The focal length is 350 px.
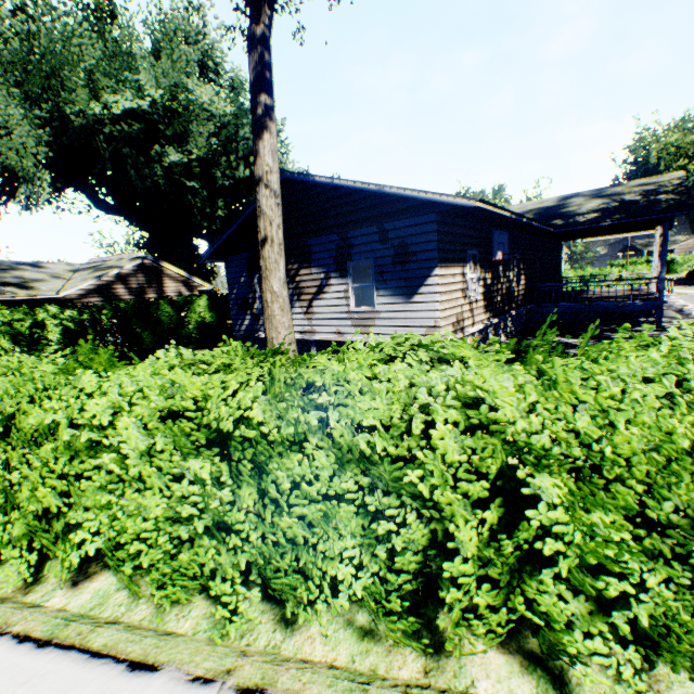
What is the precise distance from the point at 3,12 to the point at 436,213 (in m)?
28.9

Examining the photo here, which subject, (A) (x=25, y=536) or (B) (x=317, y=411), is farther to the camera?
(A) (x=25, y=536)

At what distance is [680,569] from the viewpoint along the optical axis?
1959 mm

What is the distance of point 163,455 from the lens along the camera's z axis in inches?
114

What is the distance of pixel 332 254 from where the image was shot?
455 inches

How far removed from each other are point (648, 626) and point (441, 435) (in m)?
1.63

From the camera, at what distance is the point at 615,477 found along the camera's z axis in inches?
88.0

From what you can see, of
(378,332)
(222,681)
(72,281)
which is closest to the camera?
(222,681)

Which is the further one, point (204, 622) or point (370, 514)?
point (204, 622)

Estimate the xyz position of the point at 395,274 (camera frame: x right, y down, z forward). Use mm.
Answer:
(1420, -2122, 10211)

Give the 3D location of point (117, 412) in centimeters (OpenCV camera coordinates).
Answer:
(-204, 58, 309)

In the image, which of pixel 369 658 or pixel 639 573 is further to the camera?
pixel 369 658

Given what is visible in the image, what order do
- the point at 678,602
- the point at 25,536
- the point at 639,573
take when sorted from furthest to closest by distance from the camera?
the point at 25,536
the point at 639,573
the point at 678,602

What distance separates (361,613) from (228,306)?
2205 centimetres

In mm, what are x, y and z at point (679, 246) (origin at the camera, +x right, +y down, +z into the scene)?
(65670, -19819, 68562)

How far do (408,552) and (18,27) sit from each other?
33.8 m

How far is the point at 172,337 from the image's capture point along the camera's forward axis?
704 inches

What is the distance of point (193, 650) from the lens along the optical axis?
2.74 metres

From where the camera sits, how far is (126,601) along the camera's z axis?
11.1 ft

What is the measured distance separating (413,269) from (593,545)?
8.44 meters

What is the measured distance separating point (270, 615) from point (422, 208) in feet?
29.9

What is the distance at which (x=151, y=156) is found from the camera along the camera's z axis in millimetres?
22766

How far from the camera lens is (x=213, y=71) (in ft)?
108
